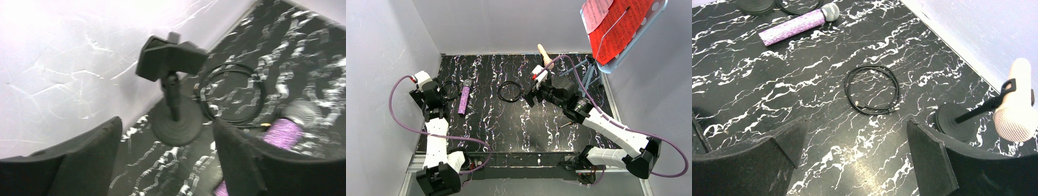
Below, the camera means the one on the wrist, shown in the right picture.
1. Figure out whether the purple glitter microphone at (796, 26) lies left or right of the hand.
left
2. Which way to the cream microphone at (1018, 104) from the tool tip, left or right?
right
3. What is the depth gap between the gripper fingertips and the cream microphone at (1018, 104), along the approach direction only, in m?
0.067
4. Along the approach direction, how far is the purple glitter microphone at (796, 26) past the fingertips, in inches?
15.4
